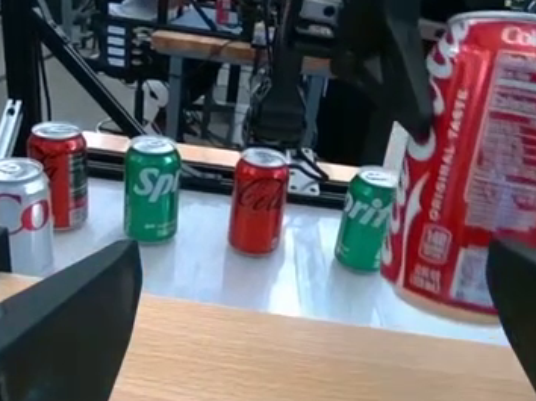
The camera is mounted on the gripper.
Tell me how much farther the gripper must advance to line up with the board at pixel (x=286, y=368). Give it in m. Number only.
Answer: 0.112
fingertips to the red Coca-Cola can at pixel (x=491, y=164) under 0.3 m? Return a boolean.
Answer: True
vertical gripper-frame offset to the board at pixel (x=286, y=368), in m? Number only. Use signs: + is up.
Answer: -0.125
